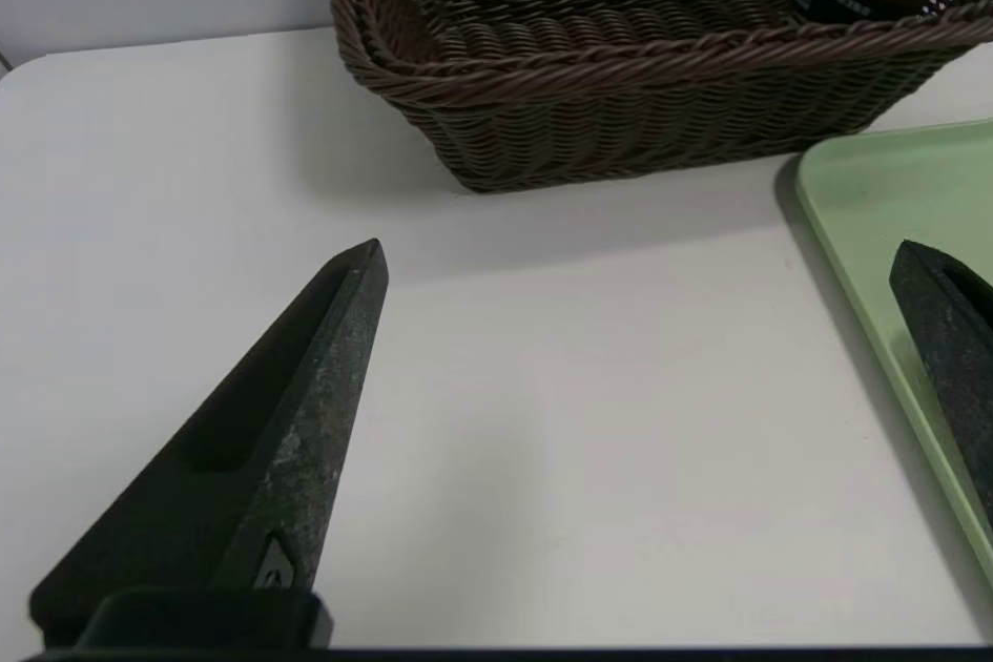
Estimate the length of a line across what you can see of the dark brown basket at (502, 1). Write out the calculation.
Real size ~ 25.8 cm
Opposite edges: (340, 48), (969, 48)
Size in pixels = 969 - 340 = 629 px
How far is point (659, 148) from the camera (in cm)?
33.2
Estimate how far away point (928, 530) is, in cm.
25.1
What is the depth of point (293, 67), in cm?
40.3
